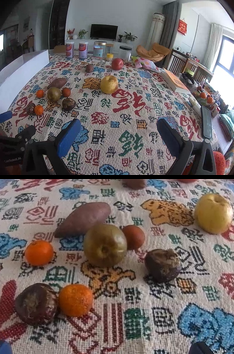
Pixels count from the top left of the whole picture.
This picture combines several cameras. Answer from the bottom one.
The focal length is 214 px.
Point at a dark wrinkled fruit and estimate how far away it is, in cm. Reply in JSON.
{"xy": [36, 304], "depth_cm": 17.8}
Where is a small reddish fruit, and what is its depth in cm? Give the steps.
Location: (133, 237)
Opposite edges: (131, 225), (138, 249)
Apparent size = √((138 − 131)² + (249 − 225)²) = 25 px
Physical size ≈ 3.1 cm
Depth = focal length × physical size ÷ apparent size = 214 × 3.1 ÷ 25 = 26.5 cm
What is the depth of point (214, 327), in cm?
18.8
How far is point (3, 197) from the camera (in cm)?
38.2
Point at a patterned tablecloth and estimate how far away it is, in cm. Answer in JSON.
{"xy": [136, 336], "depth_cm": 18.4}
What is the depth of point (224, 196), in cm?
40.7
